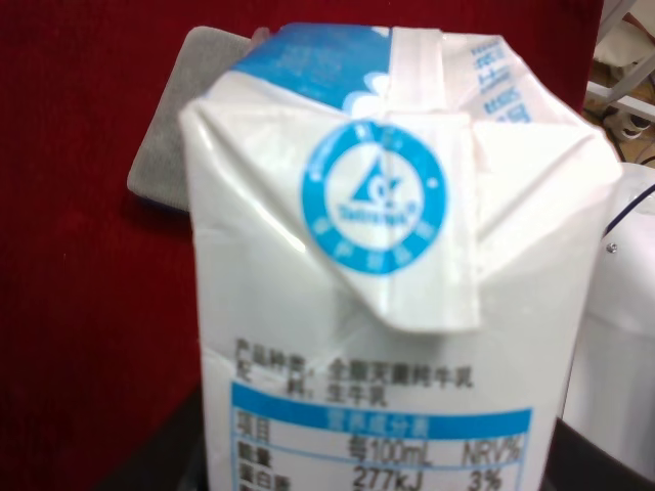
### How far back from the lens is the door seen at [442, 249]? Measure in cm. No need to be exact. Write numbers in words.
not found

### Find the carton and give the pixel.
[388, 256]

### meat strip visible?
no

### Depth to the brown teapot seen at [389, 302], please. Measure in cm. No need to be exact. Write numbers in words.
no brown teapot in this image

